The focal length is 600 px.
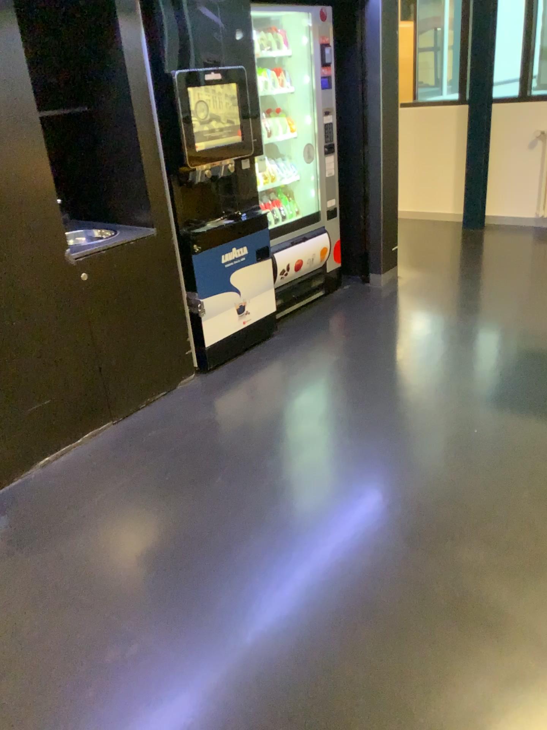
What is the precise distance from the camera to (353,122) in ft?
13.2

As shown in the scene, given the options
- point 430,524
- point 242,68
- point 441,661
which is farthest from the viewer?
point 242,68

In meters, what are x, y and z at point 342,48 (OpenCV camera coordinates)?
(0.44, -1.96, 3.84)

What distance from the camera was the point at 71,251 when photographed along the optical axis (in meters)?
2.56

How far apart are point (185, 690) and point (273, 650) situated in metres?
0.26

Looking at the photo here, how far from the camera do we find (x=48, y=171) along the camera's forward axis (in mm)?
3146

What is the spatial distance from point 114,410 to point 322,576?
1421 millimetres

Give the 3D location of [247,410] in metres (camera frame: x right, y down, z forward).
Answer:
(-0.12, 0.26, 2.92)

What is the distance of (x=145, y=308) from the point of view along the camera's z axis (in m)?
2.96

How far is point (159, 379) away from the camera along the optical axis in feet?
10.2

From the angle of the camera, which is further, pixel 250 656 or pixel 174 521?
pixel 174 521

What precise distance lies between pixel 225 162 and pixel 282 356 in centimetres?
110

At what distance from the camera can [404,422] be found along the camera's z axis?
272 centimetres

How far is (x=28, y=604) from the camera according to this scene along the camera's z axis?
191cm

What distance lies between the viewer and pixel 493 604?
1.76 meters

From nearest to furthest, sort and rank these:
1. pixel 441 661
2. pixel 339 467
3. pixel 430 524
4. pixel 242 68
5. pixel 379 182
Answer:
pixel 441 661 < pixel 430 524 < pixel 339 467 < pixel 242 68 < pixel 379 182

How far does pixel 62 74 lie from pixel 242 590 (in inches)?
96.8

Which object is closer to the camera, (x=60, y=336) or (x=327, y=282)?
(x=60, y=336)

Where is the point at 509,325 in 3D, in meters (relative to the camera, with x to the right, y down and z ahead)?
(1.40, -0.19, 3.55)

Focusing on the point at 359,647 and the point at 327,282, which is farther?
the point at 327,282

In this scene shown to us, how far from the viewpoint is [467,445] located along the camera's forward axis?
98.7 inches

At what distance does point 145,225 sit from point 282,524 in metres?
1.56

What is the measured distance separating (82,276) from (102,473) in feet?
2.79
